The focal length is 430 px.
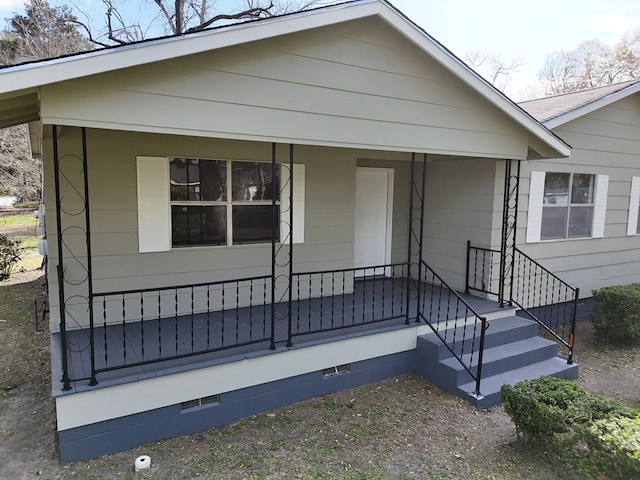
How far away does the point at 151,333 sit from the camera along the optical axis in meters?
4.99

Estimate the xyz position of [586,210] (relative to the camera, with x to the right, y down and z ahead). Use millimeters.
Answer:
(4905, -543, 7953)

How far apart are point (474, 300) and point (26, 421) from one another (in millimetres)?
5957

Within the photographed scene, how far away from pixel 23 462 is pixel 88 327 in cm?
178

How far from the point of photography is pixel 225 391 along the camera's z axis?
166 inches

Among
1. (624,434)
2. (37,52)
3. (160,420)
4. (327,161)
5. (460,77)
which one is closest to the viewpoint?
(624,434)

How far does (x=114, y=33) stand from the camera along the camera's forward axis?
15812 millimetres

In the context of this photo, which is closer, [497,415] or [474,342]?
[497,415]

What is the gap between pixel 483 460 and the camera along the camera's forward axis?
3764 millimetres

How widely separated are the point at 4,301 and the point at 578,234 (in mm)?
11128

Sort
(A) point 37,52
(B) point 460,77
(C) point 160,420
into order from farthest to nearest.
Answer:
1. (A) point 37,52
2. (B) point 460,77
3. (C) point 160,420

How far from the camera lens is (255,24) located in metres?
3.81

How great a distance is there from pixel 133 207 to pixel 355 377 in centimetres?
334

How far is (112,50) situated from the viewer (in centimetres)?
330

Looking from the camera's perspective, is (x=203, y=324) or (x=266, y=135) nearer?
(x=266, y=135)

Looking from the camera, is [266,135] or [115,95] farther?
[266,135]

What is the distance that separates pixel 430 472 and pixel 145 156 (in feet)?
14.8

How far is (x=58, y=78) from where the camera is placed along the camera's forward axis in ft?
10.2

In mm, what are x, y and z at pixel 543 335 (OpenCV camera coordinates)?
(3693, 1578, 7141)

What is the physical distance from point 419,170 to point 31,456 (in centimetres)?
688

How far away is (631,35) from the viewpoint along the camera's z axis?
77.6ft

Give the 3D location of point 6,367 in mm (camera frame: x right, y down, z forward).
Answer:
(-3953, 1608, 5449)

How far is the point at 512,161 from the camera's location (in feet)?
22.0
